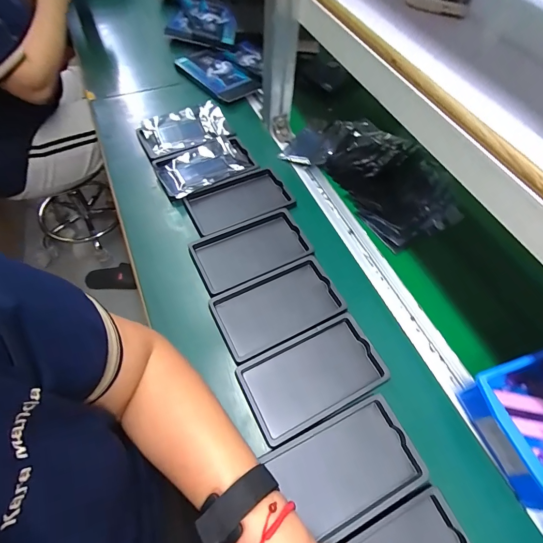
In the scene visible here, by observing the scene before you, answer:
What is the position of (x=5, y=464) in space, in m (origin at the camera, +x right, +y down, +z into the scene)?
(-0.137, 0.099, 0.171)

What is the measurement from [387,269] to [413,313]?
0.075 meters

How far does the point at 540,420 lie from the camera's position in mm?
363

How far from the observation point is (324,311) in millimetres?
423

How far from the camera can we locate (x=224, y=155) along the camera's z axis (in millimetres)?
578

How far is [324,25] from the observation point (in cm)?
51.6

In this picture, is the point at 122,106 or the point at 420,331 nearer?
the point at 420,331

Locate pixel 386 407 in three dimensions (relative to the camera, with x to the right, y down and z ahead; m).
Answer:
(0.127, 0.150, 0.368)

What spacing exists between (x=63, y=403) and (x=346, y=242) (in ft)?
1.365

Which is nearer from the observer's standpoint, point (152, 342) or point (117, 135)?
point (152, 342)

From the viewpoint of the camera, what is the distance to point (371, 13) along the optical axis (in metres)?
0.534

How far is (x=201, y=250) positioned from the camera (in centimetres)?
48.4

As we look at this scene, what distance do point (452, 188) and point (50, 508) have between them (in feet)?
1.997

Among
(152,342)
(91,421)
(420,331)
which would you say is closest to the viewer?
(91,421)

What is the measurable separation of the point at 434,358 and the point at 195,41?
0.788m

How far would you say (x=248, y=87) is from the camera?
66.3 cm

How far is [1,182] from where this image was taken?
0.840 meters

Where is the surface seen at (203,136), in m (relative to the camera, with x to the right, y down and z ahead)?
(-0.123, -0.246, 0.605)

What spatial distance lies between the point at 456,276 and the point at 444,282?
0.070ft

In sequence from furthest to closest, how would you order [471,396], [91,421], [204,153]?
[204,153] > [471,396] > [91,421]

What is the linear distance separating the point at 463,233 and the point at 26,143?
0.947 m

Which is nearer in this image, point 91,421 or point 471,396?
point 91,421

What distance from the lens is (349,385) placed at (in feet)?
1.285
